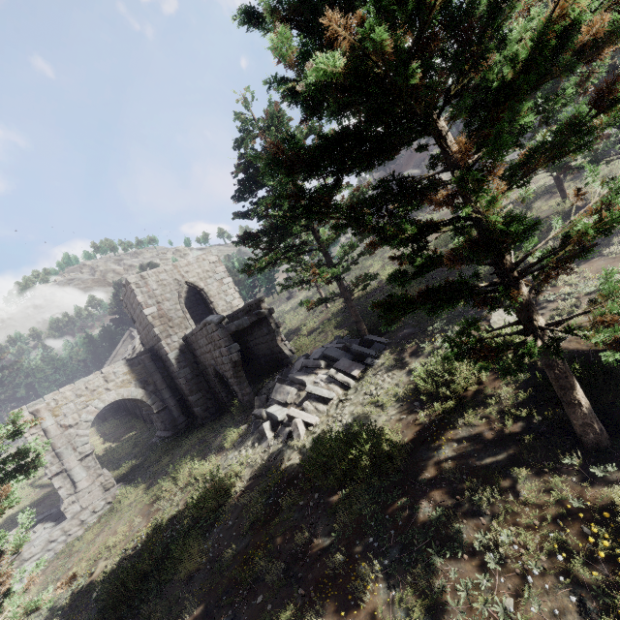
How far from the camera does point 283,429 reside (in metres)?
10.8

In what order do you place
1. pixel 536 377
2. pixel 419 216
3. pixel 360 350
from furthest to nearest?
pixel 419 216 > pixel 360 350 > pixel 536 377

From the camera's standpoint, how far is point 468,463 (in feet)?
18.3

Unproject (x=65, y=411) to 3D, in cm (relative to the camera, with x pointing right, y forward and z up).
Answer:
(-1330, 1686, -551)

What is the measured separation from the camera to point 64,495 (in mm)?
15961

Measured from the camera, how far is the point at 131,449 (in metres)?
23.0

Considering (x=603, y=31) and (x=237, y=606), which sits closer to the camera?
(x=603, y=31)

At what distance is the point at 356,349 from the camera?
12.2 m

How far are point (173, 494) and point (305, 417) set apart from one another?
718 cm

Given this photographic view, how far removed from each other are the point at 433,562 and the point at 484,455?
2.03m

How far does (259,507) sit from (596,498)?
21.9ft

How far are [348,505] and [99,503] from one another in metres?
16.1

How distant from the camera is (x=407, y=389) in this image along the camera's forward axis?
8.55m

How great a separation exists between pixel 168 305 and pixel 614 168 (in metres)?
26.9

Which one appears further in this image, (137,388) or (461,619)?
(137,388)

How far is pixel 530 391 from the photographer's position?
6.25m

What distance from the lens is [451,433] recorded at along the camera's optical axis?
6402 mm

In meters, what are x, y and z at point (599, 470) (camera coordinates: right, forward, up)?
(4.00, 4.29, -2.22)

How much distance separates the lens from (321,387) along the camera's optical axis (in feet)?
35.8

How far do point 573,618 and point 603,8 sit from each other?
6.62 meters

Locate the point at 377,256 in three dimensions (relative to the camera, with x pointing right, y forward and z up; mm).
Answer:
(6699, 30844, 5349)

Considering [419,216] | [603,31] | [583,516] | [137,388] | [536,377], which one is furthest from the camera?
[419,216]

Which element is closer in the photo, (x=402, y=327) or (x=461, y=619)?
(x=461, y=619)
